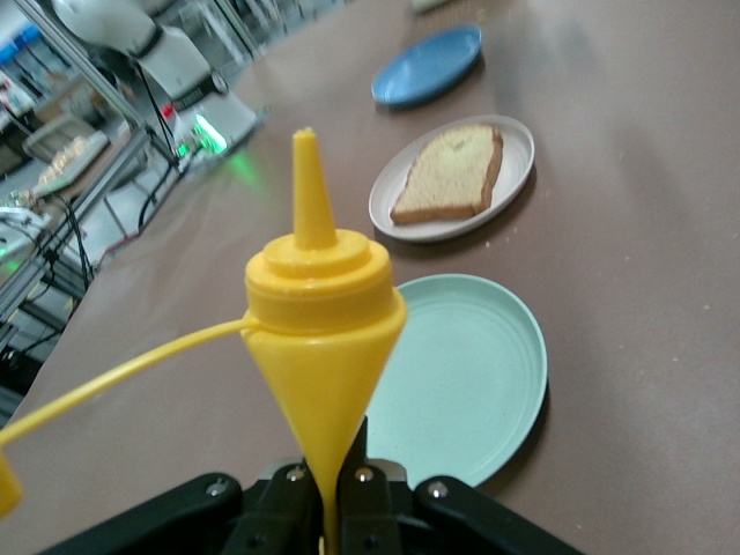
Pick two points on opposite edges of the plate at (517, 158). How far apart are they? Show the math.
Actual span ~ 19.6 cm
Edge pixels: (372, 220), (532, 140)
Apparent span = sqrt((532 - 372)**2 + (220 - 140)**2) = 179 px
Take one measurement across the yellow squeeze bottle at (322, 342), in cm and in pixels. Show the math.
Actual span ~ 3.5 cm
Edge pixels: (247, 321), (385, 360)
Apparent span = sqrt((385 - 247)**2 + (360 - 321)**2) = 143 px
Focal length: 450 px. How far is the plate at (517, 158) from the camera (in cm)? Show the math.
Depth = focal length * actual span / apparent span = 450 * 19.6 / 179 = 49.3 cm
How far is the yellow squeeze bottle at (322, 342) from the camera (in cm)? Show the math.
Depth = focal length * actual span / apparent span = 450 * 3.5 / 143 = 11.0 cm
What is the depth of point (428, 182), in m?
0.522
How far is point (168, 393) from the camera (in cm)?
53.9
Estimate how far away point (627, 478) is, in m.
0.263
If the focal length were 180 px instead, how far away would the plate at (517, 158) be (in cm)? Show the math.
Depth = focal length * actual span / apparent span = 180 * 19.6 / 179 = 19.7 cm
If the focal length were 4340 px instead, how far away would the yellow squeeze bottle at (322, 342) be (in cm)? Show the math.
Depth = focal length * actual span / apparent span = 4340 * 3.5 / 143 = 106.2 cm
